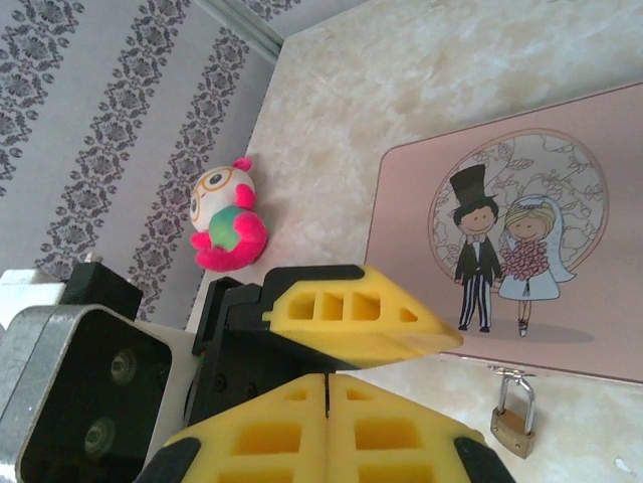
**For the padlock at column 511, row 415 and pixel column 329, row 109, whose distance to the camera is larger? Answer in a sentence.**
Of the padlock at column 511, row 415 and pixel column 329, row 109, the one sitting further away is pixel column 329, row 109.

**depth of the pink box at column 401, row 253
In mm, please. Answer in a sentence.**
Measured from the camera, the pink box at column 401, row 253 is 319 millimeters away.

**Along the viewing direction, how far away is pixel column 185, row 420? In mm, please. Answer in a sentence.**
Pixel column 185, row 420 lies at roughly 149 millimeters from the camera.

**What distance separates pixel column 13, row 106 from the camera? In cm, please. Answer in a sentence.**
Pixel column 13, row 106 sits 55.4 centimeters from the camera.

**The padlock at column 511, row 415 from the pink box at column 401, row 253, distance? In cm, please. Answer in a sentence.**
A straight line from the padlock at column 511, row 415 to the pink box at column 401, row 253 would be 14.3 centimeters long.

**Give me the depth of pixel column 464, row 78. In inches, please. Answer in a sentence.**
In camera coordinates, pixel column 464, row 78 has a depth of 17.1 inches.

